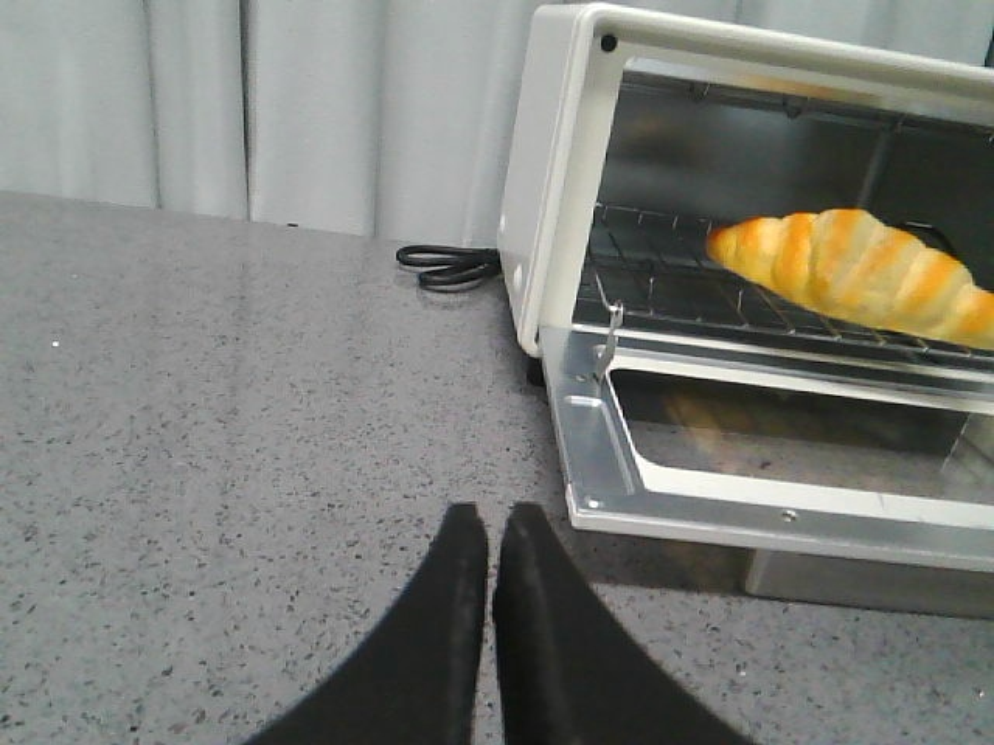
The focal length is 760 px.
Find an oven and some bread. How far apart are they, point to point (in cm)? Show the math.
Oven: at (726, 415), depth ≈ 43.2 cm
Bread: at (836, 263), depth ≈ 37.2 cm
Offset across the image ≈ 8.7 cm
Depth offset = 43.2 − 37.2 = 6.0 cm
Straight-line distance = √(offset across the image² + depth offset²) = √(8.7² + 6.0²) = 10.6 cm
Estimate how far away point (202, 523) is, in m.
0.29
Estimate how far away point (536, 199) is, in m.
0.41
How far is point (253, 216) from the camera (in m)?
0.65
